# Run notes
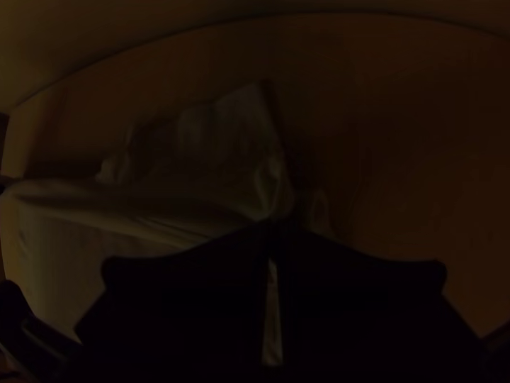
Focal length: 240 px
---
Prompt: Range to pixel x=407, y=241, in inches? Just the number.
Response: 6.9

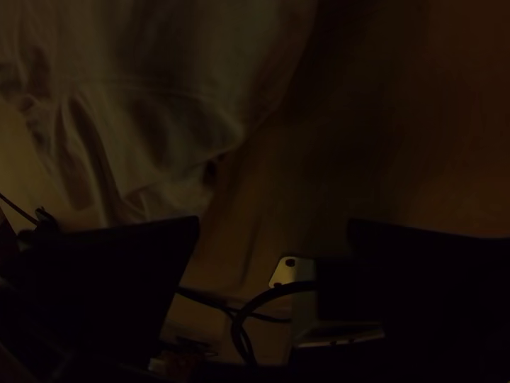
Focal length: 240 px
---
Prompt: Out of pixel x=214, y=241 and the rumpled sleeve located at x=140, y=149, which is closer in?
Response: rumpled sleeve located at x=140, y=149

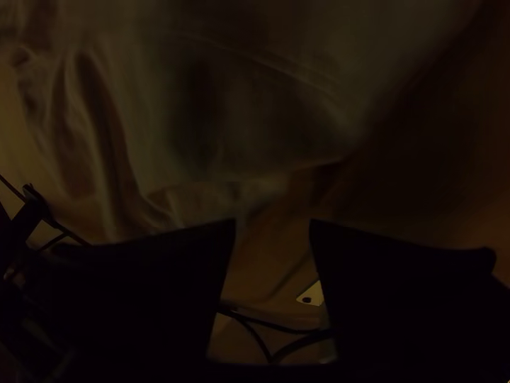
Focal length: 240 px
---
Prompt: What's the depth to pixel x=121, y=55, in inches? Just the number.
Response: 2.9

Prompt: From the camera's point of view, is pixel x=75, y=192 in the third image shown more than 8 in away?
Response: No.

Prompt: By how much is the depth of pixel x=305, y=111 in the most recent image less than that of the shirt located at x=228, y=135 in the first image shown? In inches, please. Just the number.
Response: 4.4

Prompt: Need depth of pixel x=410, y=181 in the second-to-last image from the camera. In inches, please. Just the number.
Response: 5.0

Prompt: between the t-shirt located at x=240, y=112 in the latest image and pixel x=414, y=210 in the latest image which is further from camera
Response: pixel x=414, y=210 in the latest image

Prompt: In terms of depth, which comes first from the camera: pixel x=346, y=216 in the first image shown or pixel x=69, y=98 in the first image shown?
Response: pixel x=346, y=216 in the first image shown

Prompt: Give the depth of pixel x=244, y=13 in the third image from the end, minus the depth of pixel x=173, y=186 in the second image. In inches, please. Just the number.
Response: 3.5

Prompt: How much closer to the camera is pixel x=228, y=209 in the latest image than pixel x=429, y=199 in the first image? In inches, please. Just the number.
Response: 2.0

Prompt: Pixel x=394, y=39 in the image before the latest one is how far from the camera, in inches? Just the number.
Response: 3.2

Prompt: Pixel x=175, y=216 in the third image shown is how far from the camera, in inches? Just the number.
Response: 5.3

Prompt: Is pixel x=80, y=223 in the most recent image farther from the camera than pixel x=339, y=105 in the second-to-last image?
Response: Yes.

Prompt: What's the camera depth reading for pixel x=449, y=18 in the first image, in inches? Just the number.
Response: 6.3

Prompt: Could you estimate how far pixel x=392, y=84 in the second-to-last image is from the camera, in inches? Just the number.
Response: 3.8

